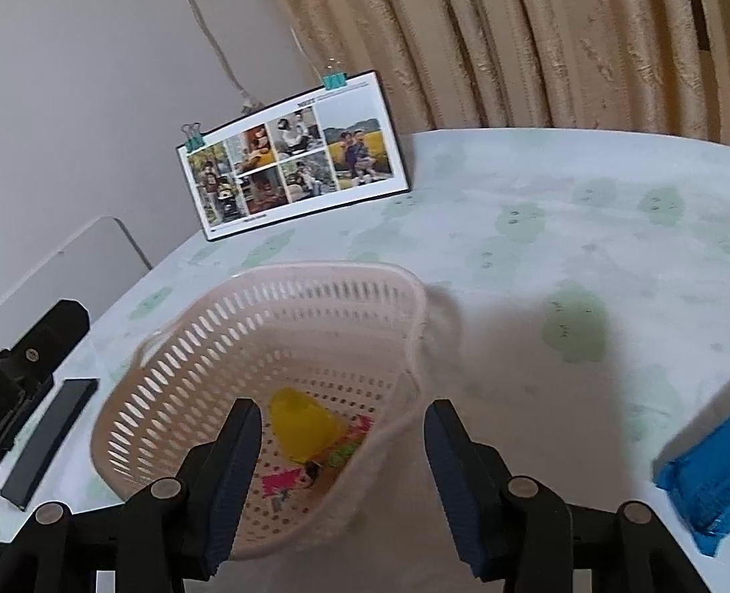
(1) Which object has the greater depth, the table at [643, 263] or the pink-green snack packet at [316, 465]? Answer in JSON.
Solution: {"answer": "table"}
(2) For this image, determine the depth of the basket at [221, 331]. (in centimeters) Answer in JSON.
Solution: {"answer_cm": 26.1}
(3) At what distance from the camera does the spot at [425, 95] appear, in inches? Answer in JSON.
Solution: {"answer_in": 36.3}
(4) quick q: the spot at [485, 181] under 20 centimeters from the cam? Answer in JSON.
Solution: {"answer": false}
